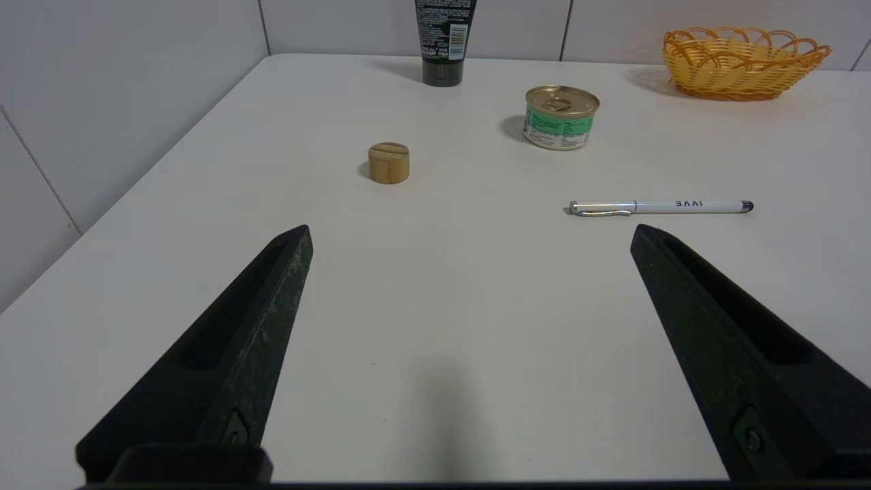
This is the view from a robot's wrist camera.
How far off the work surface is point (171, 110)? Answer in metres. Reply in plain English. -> Its height is 0.021 metres.
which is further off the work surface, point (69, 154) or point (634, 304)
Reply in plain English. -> Point (69, 154) is higher.
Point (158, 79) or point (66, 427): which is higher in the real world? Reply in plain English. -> It's point (158, 79).
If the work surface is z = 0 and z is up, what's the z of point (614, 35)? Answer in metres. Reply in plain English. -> It's 0.033 metres up.
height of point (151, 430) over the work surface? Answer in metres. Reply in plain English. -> Its height is 0.123 metres.
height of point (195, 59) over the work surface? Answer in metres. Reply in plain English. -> Its height is 0.046 metres.
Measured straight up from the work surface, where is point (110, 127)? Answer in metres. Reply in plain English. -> It's 0.041 metres up.
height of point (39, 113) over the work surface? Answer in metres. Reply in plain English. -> It's 0.073 metres up.
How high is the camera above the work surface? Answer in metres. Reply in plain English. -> It's 0.185 metres up.
